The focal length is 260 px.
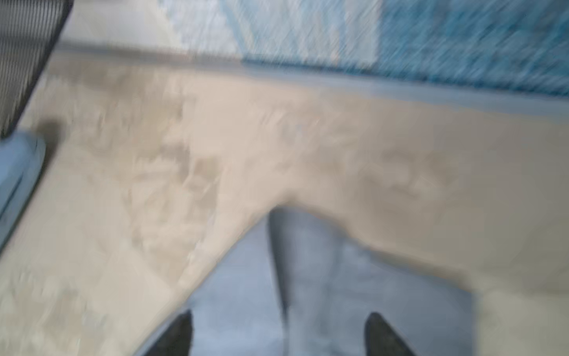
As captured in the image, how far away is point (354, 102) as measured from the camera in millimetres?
213

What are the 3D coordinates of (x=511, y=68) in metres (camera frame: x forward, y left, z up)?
(0.191, -0.159, 0.072)

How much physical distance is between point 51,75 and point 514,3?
47.1 cm

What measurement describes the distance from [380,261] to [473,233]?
0.057 meters

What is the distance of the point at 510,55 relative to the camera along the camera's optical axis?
7.24 inches

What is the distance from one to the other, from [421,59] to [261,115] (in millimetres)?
133

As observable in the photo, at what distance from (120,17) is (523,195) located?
38.1 centimetres

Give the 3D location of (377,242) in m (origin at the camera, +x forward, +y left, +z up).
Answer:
(0.177, -0.061, -0.040)

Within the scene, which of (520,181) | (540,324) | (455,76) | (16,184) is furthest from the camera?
(16,184)

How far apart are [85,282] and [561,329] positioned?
0.331m

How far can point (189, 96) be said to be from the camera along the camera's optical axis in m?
0.262

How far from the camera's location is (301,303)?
0.177m

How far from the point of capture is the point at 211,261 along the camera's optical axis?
0.666 ft

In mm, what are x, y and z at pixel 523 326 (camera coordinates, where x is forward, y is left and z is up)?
(145, -129, -75)

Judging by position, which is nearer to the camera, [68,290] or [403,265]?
[403,265]

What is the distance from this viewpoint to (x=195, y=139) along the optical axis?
0.798 feet

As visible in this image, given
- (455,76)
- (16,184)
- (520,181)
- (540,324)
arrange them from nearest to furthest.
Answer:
(540,324), (520,181), (455,76), (16,184)

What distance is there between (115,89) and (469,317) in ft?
1.208

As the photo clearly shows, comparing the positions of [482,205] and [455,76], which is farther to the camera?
[455,76]

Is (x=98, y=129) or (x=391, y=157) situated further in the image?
(x=98, y=129)

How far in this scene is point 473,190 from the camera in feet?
0.564

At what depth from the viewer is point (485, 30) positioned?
17.4 centimetres

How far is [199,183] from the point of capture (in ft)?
0.746
